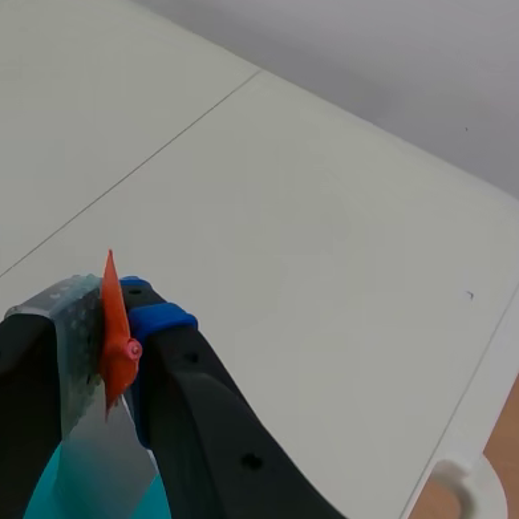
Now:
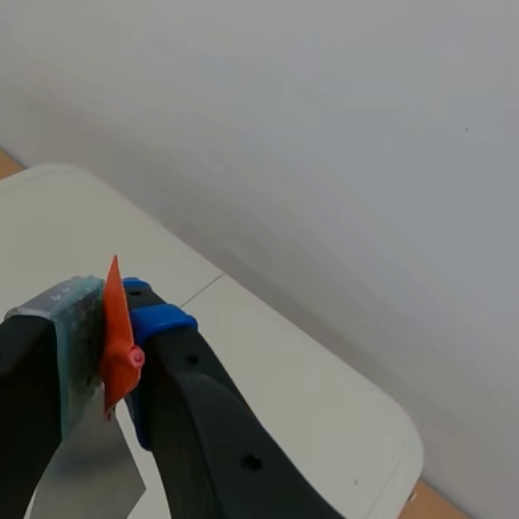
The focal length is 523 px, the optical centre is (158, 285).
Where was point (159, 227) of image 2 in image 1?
[170, 27]
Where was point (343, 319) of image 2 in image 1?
[418, 128]
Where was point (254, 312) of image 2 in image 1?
[303, 110]
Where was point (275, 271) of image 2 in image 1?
[325, 82]
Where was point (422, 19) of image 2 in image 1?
out of view
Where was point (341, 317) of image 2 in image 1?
[416, 126]
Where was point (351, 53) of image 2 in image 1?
out of view
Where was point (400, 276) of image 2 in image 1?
[500, 44]
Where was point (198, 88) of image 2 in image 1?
out of view
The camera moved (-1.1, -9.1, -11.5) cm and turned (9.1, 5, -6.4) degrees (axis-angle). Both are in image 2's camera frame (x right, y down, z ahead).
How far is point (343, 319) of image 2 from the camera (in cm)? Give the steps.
In image 1: (418, 128)
Lens distortion: small
Without the rotation = (418, 128) rotated by (-9.1, -5, 6.4) degrees = (367, 244)
Shift in y = 244 - 319 = -75 px
Pixels from centre = 244 - 285 = -41 px
Depth = (focal length · move down - pixels from centre · move ahead) / shift = (523 · (-9.1) - (-41) · (-11.5)) / (-75) = (-4759.3 - 471.5) / (-75) = -5230.8 / (-75) = 69.7 cm
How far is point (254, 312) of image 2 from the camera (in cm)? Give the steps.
In image 1: (303, 110)
Lens distortion: small
Without the rotation = (303, 110) rotated by (-9.1, -5, 6.4) degrees = (264, 214)
Shift in y = 214 - 312 = -98 px
Pixels from centre = 214 - 285 = -71 px
Depth = (focal length · move down - pixels from centre · move ahead) / shift = (523 · (-9.1) - (-71) · (-11.5)) / (-98) = (-4759.3 - 816.5) / (-98) = -5575.8 / (-98) = 56.9 cm
